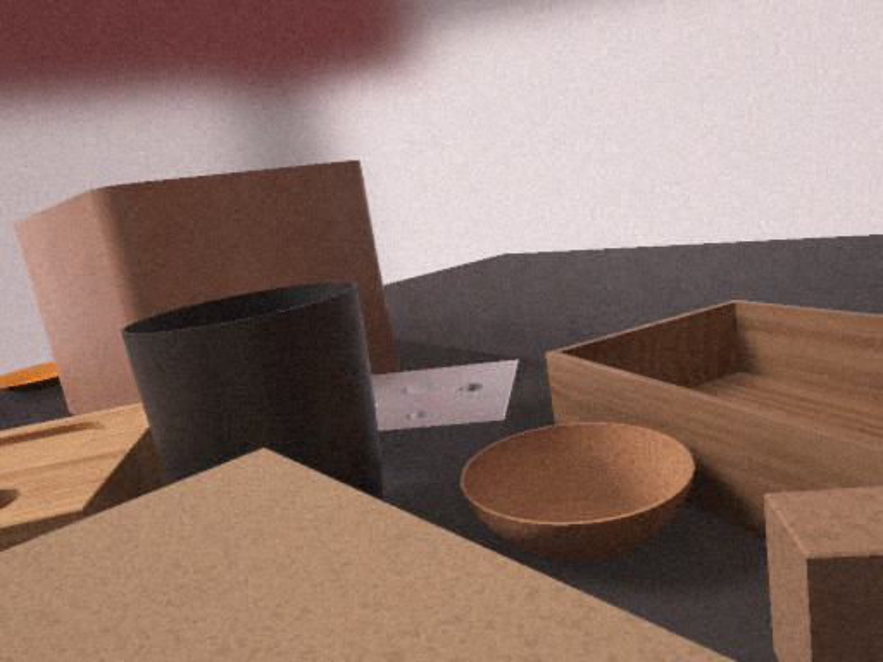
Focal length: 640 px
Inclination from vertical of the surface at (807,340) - 0 degrees
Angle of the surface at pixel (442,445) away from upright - 0 degrees
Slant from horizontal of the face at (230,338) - 90 degrees
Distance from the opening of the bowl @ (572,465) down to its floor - 29 millimetres
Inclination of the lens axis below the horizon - 12 degrees
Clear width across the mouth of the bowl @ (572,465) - 92 millimetres
